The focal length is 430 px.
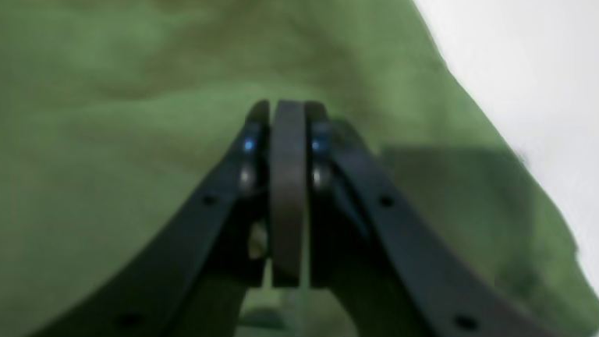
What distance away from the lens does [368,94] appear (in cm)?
14.3

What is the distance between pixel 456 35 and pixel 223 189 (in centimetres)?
9.6

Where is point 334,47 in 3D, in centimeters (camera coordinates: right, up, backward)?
(1.2, 4.1, -14.4)

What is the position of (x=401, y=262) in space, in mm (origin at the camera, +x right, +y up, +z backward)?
(16, -15, -67)

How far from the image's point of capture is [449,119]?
141 millimetres

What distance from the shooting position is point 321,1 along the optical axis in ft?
0.466

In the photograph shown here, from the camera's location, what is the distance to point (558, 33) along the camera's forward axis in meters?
0.130

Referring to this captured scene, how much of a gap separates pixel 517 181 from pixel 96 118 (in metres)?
0.149

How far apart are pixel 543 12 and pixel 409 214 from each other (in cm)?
9.4

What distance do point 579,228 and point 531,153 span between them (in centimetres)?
2.8

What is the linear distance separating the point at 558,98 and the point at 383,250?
97 millimetres

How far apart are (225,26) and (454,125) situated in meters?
0.084

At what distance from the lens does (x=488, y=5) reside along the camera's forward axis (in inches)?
5.28

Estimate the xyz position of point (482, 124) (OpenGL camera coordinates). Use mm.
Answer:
(59, 14, -138)

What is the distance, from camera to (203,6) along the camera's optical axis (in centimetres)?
14.9

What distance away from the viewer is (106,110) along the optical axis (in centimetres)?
15.7

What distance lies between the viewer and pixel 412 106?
14.2 cm

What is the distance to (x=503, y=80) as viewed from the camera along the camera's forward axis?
13.6 centimetres
